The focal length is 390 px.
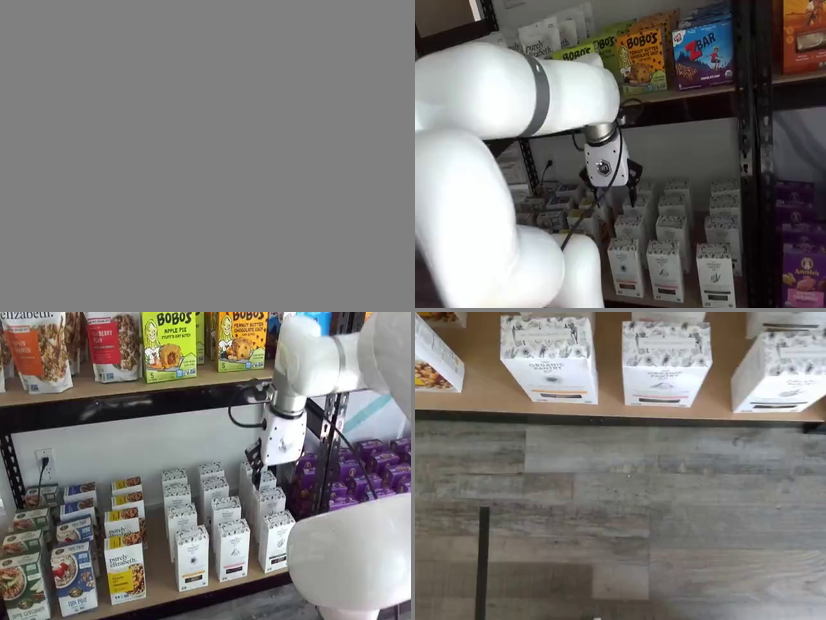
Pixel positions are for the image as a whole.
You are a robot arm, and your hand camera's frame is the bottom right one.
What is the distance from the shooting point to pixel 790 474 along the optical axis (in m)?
0.756

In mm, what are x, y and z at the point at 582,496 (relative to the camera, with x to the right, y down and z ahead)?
(-85, 44, 753)

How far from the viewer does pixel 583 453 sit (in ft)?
2.517

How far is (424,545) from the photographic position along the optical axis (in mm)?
745

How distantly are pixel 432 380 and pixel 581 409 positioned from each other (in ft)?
0.824

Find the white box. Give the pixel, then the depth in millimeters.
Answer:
[777,373], 522 millimeters

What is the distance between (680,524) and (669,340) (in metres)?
0.355

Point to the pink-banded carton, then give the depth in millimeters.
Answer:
(666, 363), 527 millimeters

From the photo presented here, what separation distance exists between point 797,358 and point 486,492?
0.585 metres

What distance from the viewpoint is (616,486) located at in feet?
2.478

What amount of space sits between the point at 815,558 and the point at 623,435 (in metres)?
0.433

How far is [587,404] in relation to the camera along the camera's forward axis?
707 millimetres

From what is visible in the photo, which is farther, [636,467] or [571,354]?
[636,467]

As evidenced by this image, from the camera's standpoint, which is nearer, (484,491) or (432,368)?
(432,368)

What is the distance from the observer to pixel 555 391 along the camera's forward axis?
0.644m

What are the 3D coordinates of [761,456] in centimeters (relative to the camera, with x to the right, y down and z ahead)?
(26.6, -3.3, 76.3)

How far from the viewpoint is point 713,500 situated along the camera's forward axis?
74.8cm

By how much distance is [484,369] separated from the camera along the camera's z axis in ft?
2.354

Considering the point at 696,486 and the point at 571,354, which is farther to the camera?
the point at 696,486

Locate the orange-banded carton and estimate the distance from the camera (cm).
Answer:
(549,360), 53.3 cm
